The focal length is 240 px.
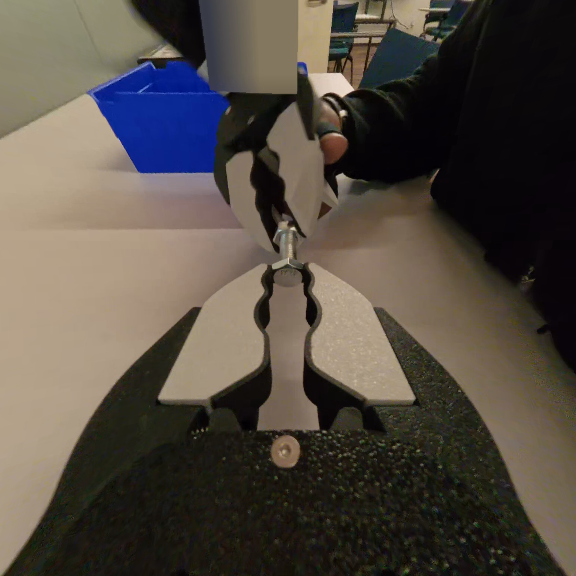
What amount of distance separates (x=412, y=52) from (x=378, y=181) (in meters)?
0.573

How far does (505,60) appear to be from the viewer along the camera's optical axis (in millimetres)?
196

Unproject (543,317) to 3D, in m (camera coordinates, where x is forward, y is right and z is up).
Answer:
(0.207, 0.219, -0.026)

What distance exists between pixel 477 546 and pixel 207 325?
0.081 metres

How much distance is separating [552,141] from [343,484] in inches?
10.27

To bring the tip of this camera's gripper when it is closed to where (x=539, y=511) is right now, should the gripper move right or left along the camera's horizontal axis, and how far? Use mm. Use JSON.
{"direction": "right", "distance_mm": 136}

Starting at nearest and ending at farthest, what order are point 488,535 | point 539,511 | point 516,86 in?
1. point 488,535
2. point 539,511
3. point 516,86

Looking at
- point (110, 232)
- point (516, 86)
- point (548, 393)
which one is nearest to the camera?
point (548, 393)

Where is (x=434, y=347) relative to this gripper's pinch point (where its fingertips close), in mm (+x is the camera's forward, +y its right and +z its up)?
(47, 116, -57)

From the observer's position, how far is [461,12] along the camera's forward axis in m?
3.746

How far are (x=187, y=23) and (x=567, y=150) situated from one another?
0.260 metres

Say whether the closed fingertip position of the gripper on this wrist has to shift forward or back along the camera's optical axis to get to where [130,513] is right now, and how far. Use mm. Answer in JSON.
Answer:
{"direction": "back", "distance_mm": 102}

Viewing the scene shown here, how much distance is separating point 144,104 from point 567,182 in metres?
0.421

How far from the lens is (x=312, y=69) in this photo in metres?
2.191

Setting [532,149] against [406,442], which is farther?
[532,149]

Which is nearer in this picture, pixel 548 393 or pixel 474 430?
pixel 474 430

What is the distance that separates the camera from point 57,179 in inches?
14.25

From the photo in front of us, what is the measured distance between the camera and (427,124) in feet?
0.994

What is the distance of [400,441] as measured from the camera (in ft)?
0.171

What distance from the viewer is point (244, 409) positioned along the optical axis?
0.071 meters

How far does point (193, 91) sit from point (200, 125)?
0.212m

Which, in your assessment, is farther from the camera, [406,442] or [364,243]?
[364,243]

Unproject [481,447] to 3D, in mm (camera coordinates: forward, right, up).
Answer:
(54, 44, -36)

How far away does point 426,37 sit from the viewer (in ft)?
14.254

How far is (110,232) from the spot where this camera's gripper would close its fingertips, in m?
0.254

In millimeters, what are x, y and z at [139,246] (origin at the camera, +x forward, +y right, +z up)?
(267, -164, 46)

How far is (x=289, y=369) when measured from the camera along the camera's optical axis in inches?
7.09
